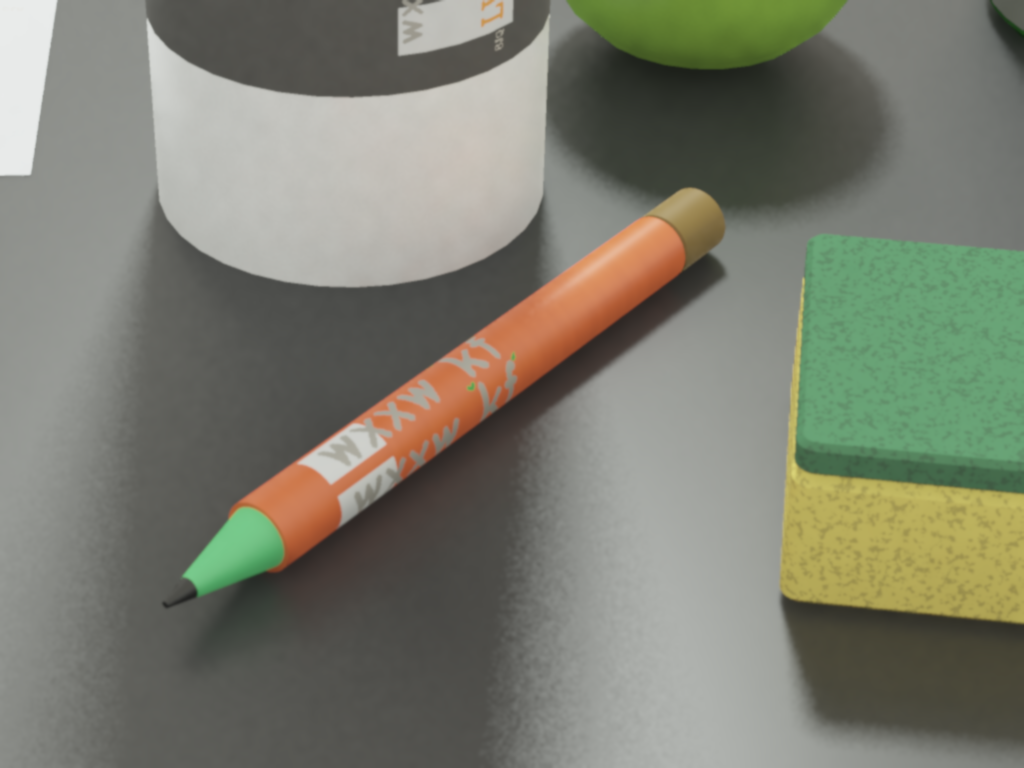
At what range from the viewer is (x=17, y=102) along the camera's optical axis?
511 millimetres

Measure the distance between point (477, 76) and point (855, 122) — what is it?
0.343 feet

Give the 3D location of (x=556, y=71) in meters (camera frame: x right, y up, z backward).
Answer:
(0.009, 0.067, -0.528)

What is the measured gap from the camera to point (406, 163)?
17.54 inches

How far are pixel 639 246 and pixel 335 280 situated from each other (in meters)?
0.057

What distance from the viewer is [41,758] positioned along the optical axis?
1.171 ft

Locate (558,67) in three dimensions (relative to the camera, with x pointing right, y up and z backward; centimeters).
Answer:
(1.0, 6.8, -52.9)

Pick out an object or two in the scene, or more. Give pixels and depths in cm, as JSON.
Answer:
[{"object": "marker", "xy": [452, 396], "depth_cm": 41.3}]

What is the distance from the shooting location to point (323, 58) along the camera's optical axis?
1.413ft

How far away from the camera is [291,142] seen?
44.2 cm

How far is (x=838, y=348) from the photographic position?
1.279 feet

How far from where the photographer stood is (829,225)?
48.0 centimetres

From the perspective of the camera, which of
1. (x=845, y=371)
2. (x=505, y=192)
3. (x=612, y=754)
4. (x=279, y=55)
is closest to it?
(x=612, y=754)

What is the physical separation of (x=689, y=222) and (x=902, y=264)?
59 millimetres

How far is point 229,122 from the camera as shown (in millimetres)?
445

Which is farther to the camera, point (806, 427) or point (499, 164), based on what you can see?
point (499, 164)

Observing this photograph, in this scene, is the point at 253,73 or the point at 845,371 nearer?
the point at 845,371

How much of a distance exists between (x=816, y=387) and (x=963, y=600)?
40 mm
